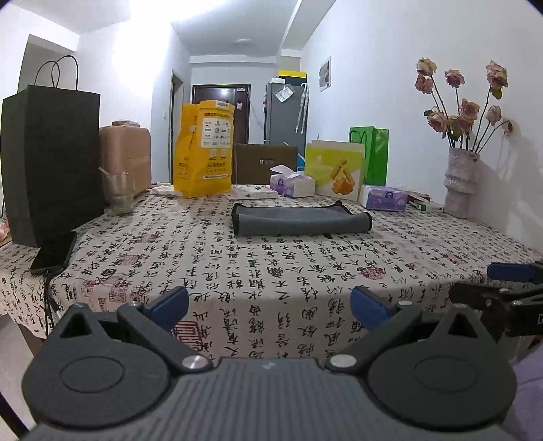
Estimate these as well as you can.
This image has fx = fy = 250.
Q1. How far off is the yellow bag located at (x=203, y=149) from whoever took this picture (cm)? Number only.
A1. 74

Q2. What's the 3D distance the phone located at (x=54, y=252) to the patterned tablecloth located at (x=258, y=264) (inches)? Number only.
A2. 14

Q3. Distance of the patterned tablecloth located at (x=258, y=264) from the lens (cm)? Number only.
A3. 37

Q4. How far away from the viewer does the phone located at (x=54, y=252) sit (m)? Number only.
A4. 0.32

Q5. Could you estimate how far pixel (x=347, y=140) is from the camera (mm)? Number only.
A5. 2005

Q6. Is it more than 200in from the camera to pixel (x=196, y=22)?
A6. no

